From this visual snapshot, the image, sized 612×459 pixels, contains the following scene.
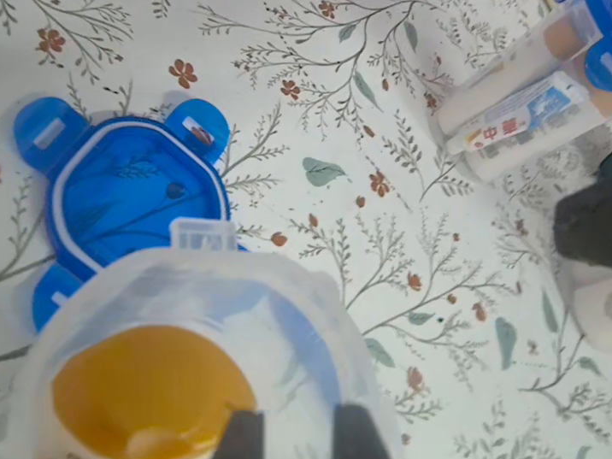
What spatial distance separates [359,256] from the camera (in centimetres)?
33.2

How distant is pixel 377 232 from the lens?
346 millimetres

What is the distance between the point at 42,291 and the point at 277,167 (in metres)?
0.133

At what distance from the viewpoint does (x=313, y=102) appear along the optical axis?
35.1cm

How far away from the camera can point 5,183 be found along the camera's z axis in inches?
9.42

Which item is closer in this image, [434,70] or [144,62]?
[144,62]

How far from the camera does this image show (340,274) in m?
0.320

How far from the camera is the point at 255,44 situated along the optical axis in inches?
13.47

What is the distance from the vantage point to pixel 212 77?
12.41 inches

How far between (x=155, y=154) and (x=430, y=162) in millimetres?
198

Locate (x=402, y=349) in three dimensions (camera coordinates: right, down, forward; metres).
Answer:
(0.052, 0.058, 0.328)

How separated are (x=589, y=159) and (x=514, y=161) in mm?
181

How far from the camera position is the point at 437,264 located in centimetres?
36.5

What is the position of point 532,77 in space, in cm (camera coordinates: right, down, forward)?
(15.3, -9.7, 37.5)

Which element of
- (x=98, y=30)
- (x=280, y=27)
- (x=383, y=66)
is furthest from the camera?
(x=383, y=66)

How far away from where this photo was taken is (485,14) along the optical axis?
1.714ft

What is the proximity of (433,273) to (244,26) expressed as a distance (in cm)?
18.5

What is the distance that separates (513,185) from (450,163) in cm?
6.8

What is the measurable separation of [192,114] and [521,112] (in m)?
0.219

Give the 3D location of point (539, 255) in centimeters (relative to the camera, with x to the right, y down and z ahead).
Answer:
(17.1, 1.5, 43.0)

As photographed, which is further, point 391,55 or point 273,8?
point 391,55

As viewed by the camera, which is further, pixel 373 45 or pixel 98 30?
pixel 373 45

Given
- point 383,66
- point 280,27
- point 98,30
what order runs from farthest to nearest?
1. point 383,66
2. point 280,27
3. point 98,30
